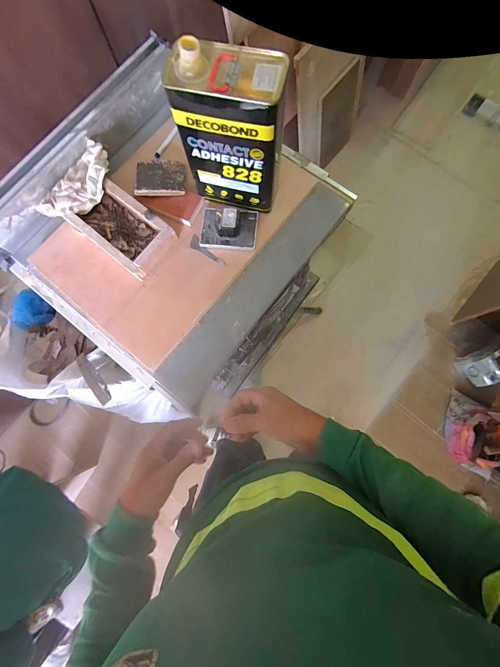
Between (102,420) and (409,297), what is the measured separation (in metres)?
1.65

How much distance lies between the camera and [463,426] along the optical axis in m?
1.27

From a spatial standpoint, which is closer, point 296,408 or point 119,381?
point 296,408

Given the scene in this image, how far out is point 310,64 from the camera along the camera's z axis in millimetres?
1175

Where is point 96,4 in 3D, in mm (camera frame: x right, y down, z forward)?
(-519, -1110, 993)

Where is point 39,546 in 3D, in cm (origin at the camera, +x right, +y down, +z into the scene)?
(-60.9, 61.5, 84.7)

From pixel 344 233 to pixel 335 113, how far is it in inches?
22.56

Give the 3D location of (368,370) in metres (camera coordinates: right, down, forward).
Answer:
(0.582, 0.183, 1.441)

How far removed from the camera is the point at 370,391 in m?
1.41

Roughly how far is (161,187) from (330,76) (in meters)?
1.19

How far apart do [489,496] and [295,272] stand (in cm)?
147.7

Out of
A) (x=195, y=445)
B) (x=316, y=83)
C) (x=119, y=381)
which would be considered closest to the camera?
(x=195, y=445)

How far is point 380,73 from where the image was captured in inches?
71.13

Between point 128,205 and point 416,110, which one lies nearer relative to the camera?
point 128,205

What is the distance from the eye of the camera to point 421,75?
5.710ft

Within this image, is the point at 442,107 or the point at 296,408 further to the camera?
the point at 442,107

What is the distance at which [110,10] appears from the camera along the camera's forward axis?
1.03 m

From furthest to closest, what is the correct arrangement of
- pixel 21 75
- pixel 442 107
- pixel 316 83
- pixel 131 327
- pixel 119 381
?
1. pixel 442 107
2. pixel 316 83
3. pixel 21 75
4. pixel 119 381
5. pixel 131 327

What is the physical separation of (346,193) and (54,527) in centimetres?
124.8

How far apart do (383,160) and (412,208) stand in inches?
13.70

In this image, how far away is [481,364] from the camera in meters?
1.23

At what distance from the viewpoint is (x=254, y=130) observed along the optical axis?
441 millimetres

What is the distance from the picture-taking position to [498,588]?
27.7cm
